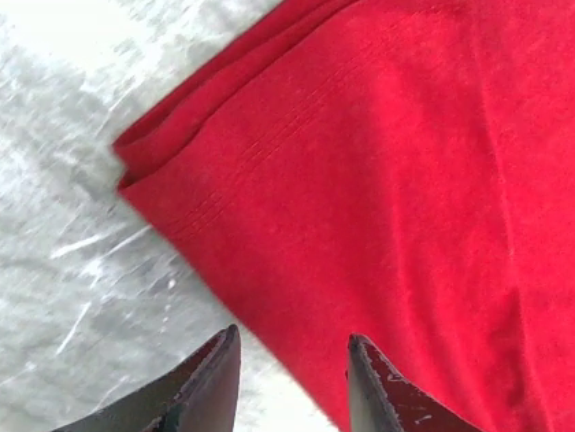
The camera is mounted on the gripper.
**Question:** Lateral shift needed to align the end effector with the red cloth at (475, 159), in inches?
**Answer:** 3.0 right

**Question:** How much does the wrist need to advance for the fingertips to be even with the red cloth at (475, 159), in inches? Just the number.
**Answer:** 4.3

